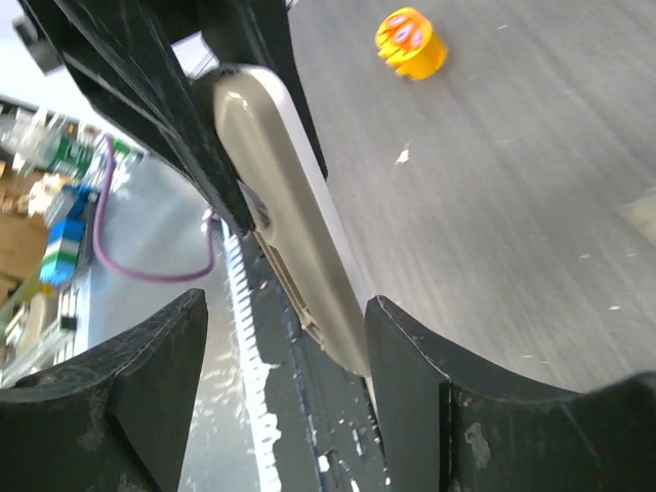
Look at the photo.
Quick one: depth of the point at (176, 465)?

Estimated at 106 mm.

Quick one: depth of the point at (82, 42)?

Estimated at 133 mm.

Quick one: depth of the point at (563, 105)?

Estimated at 319 mm.

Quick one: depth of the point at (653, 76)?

Estimated at 289 mm.

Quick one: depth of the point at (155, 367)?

Estimated at 89 mm.

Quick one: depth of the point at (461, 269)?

Estimated at 330 mm.

